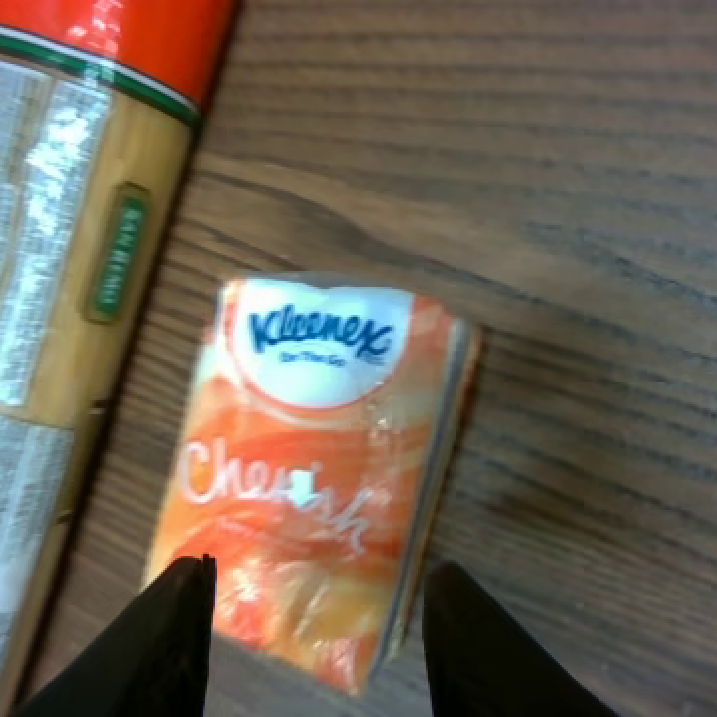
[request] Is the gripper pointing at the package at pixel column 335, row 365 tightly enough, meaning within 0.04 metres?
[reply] Yes.
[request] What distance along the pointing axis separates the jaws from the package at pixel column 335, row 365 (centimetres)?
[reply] 3.4 centimetres forward.
